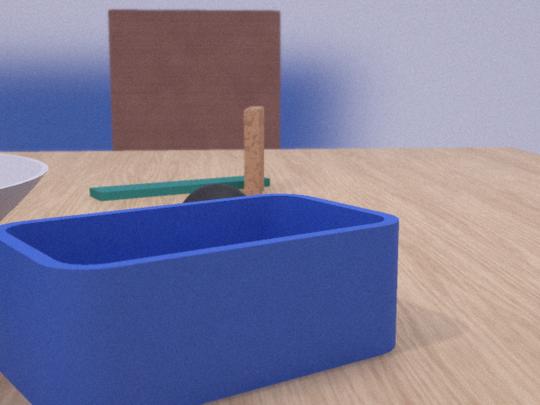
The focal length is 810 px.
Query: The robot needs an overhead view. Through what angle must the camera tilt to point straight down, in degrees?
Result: 80 deg
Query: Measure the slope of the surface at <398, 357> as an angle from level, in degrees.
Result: 0 deg
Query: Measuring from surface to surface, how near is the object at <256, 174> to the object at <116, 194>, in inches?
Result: 0.4 inches
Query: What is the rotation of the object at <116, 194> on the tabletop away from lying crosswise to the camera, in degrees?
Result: 30 deg
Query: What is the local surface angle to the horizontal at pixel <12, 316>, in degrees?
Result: 90 deg
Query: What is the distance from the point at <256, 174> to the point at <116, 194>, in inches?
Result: 4.3 inches
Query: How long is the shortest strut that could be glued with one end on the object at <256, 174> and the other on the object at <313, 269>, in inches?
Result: 10.5 inches
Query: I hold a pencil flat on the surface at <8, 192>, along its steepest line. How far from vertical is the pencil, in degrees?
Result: 40 deg
